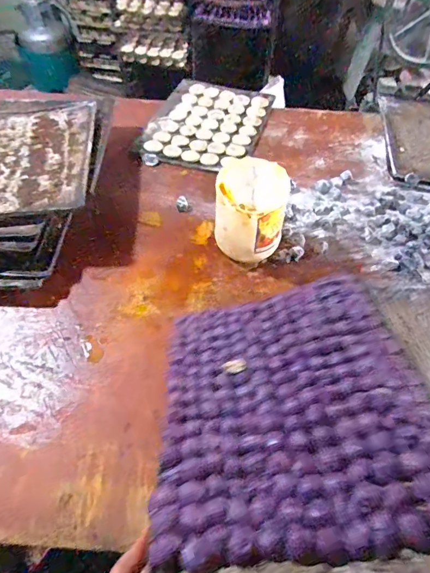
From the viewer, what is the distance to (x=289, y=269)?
85.2 centimetres

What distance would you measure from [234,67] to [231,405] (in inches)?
70.48

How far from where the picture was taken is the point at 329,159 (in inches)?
43.30

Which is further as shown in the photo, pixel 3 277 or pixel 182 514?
pixel 3 277

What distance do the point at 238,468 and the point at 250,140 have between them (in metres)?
0.953

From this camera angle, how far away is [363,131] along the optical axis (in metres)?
1.167

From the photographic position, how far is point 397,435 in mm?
391

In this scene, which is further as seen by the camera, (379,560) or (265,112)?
(265,112)

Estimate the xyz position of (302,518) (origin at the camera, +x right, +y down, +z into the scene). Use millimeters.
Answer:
(86, 227, 369)

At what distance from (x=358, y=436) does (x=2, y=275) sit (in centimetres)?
71.8

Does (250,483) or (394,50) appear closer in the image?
(250,483)

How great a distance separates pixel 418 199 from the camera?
3.152 feet

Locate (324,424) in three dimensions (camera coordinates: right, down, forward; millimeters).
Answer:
(126, 159, 437)

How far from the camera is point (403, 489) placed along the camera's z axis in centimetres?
35.8

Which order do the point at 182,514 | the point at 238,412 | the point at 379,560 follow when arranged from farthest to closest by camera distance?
the point at 238,412, the point at 182,514, the point at 379,560

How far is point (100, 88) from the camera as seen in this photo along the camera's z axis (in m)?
2.134

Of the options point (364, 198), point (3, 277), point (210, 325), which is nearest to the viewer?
point (210, 325)

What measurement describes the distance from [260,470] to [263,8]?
186.9 cm

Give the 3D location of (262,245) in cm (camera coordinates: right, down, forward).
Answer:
(9.6, -8.3, 78.3)

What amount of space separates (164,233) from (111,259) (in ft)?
0.496

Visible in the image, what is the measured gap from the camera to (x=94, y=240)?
0.839 metres

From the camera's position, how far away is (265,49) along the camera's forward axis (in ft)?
5.723

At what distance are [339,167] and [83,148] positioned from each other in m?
0.677
